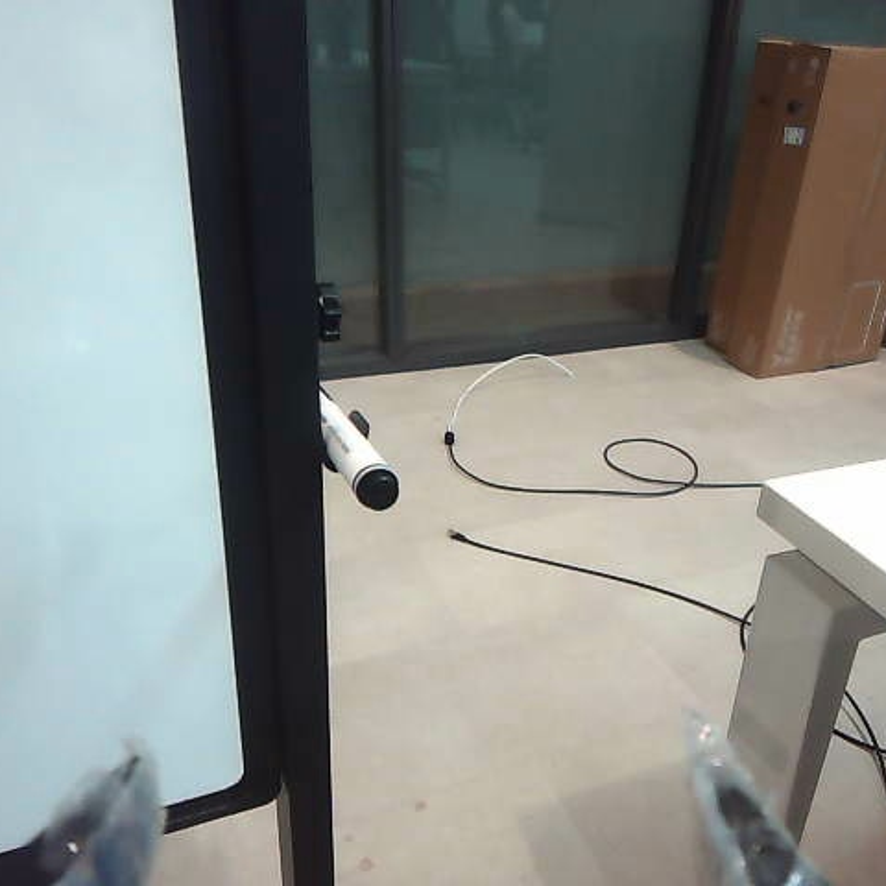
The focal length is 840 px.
to reach the whiteboard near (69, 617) do the jaws go right? Yes or no?

no

